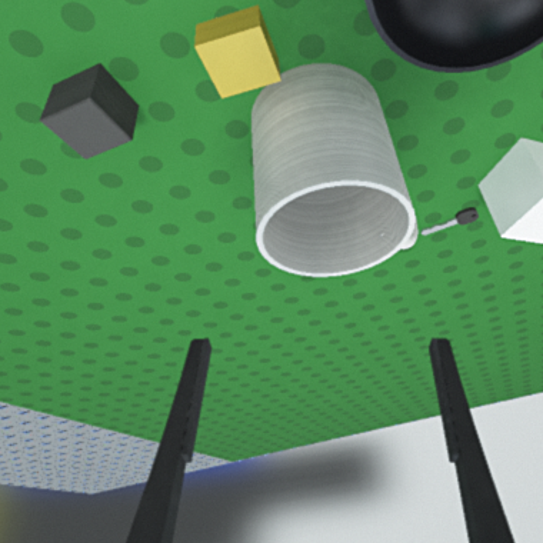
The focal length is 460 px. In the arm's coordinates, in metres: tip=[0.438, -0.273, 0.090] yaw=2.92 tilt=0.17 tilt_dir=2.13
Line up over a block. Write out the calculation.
Block: pixel (237, 52)
Spot straight below the gripper: (277, 4)
Gap right in the image ~ -0.023 m
Gap up in the image ~ -0.013 m
Image right, in the arm's axes = (cos(yaw), sin(yaw)) = (cos(2.92), sin(2.92)) = (-0.976, 0.220)
Image up, in the arm's axes = (-sin(yaw), cos(yaw)) = (-0.220, -0.976)
Move = gap right * image right + gap up * image up = -0.023 * (-0.976, 0.220) + (-0.013) * (-0.220, -0.976) = (0.025, 0.008) m
Target = tip + move = (0.438, -0.273) + (0.025, 0.008) = (0.463, -0.265) m
Distance to move = sqrt(0.025**2 + 0.008**2) = 0.026 m
Lined up before the move (within 0.02 m)? 0.026 >= 0.02, so no
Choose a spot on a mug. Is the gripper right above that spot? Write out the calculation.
Mug: pixel (319, 150)
Spot straight below the gripper: (277, 4)
Gap right in the image ~ 0.014 m
Gap up in the image ~ -0.038 m
Image right, in the arm's axes = (cos(yaw), sin(yaw)) = (cos(2.92), sin(2.92)) = (-0.976, 0.220)
Image up, in the arm's axes = (-sin(yaw), cos(yaw)) = (-0.220, -0.976)
Move = gap right * image right + gap up * image up = 0.014 * (-0.976, 0.220) + (-0.038) * (-0.220, -0.976) = (-0.005, 0.040) m
Target = tip + move = (0.438, -0.273) + (-0.005, 0.040) = (0.433, -0.233) m
Distance to move = sqrt((-0.005)**2 + 0.040**2) = 0.040 m
Lined up (within 0.02 m)? 0.040 >= 0.02, so no
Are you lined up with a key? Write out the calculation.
Key: pixel (460, 219)
Spot straight below the gripper: (277, 4)
Gap right in the image ~ 0.149 m
Gap up in the image ~ -0.204 m
Image right, in the arm's axes = (cos(yaw), sin(yaw)) = (cos(2.92), sin(2.92)) = (-0.976, 0.220)
Image up, in the arm's axes = (-sin(yaw), cos(yaw)) = (-0.220, -0.976)
Move = gap right * image right + gap up * image up = 0.149 * (-0.976, 0.220) + (-0.204) * (-0.220, -0.976) = (-0.101, 0.232) m
Target = tip + move = (0.438, -0.273) + (-0.101, 0.232) = (0.337, -0.041) m
Distance to move = sqrt((-0.101)**2 + 0.232**2) = 0.253 m
Lined up (within 0.02 m)? 0.253 >= 0.02, so no
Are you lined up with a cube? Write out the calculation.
Cube: pixel (90, 112)
Spot straight below the gripper: (277, 4)
Gap right in the image ~ -0.103 m
Gap up in the image ~ -0.034 m
Image right, in the arm's axes = (cos(yaw), sin(yaw)) = (cos(2.92), sin(2.92)) = (-0.976, 0.220)
Image up, in the arm's axes = (-sin(yaw), cos(yaw)) = (-0.220, -0.976)
Move = gap right * image right + gap up * image up = -0.103 * (-0.976, 0.220) + (-0.034) * (-0.220, -0.976) = (0.108, 0.011) m
Target = tip + move = (0.438, -0.273) + (0.108, 0.011) = (0.546, -0.262) m
Distance to move = sqrt(0.108**2 + 0.011**2) = 0.109 m
Lined up (within 0.02 m)? 0.109 >= 0.02, so no
